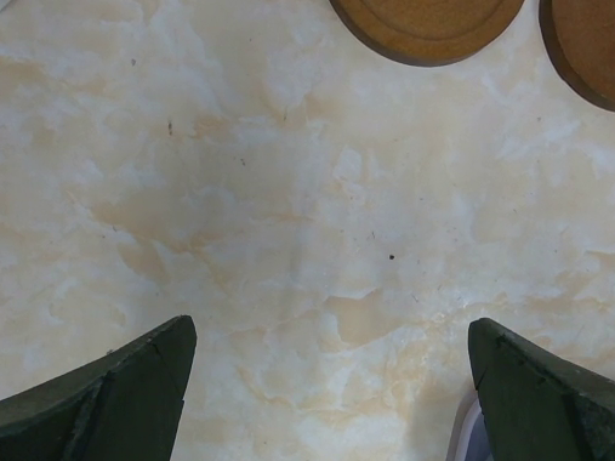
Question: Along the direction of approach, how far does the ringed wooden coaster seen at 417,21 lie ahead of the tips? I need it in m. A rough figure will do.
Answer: 0.16 m in the pointing direction.

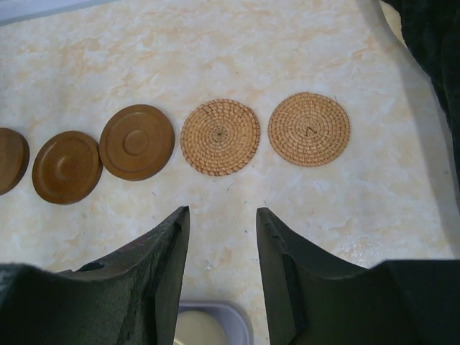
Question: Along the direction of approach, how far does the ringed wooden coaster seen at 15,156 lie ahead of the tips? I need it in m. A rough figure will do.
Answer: 0.21 m in the pointing direction.

